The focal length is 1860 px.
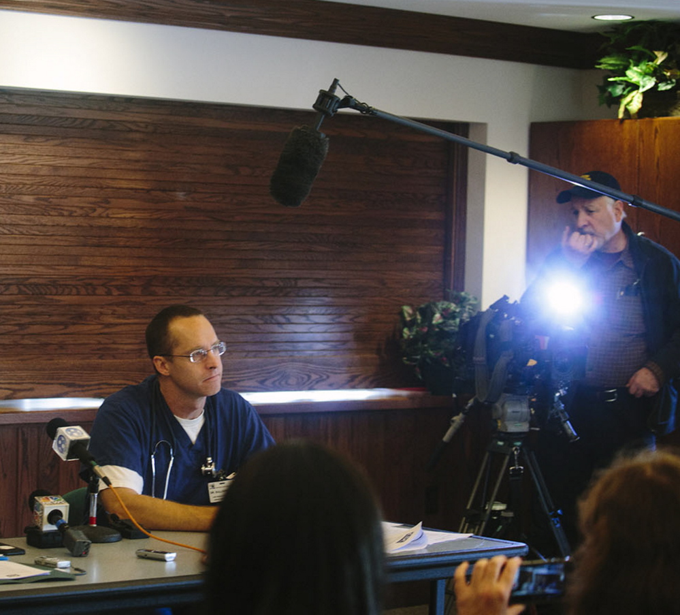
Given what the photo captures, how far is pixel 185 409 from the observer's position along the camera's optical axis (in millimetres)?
5537

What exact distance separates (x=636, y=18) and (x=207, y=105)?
6.31 feet

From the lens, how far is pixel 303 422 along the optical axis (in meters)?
8.00

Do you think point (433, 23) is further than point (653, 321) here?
Yes

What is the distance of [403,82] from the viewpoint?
27.8ft

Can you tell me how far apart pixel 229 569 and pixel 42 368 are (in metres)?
5.88

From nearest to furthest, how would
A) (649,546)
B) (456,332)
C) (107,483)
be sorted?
(649,546), (107,483), (456,332)

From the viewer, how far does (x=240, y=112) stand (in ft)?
26.9

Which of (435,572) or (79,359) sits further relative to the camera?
(79,359)

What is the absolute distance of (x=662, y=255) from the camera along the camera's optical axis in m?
7.26

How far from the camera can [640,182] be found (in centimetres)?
824

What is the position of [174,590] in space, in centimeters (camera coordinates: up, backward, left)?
(-62, -407, 36)

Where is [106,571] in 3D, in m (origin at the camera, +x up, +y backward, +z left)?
(-0.59, -4.15, 0.52)

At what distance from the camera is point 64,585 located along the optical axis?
12.8ft

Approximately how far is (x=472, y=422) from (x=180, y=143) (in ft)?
6.09

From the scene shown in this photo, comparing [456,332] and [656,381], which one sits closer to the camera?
[656,381]

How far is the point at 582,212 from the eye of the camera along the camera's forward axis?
7492 millimetres

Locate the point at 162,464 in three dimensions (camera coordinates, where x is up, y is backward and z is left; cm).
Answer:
(-46, -537, 51)

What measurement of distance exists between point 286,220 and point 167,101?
0.84m

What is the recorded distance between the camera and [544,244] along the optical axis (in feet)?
29.0

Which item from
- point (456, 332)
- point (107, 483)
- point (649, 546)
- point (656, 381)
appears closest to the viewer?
point (649, 546)

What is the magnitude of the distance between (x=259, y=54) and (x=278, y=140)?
534 millimetres

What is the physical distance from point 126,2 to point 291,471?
583 cm
